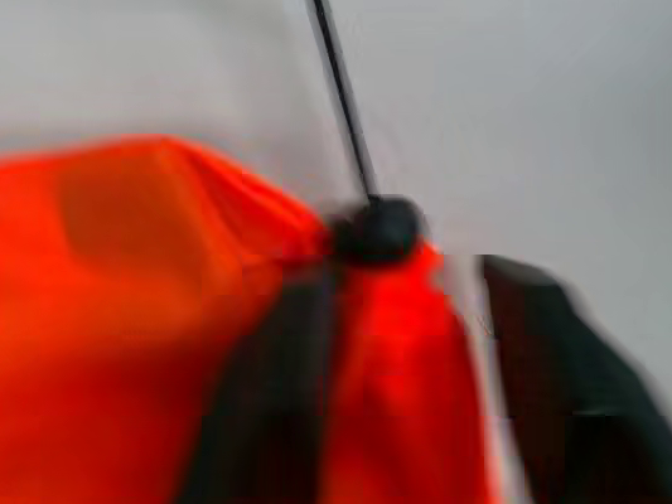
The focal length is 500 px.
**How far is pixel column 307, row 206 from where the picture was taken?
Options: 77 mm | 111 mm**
111 mm

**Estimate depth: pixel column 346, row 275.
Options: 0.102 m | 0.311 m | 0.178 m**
0.102 m

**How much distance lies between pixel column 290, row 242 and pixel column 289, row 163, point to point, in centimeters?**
1.9 cm

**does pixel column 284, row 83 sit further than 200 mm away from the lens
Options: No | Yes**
No

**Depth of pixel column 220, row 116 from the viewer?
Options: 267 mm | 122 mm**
122 mm

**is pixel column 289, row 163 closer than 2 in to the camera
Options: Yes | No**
No

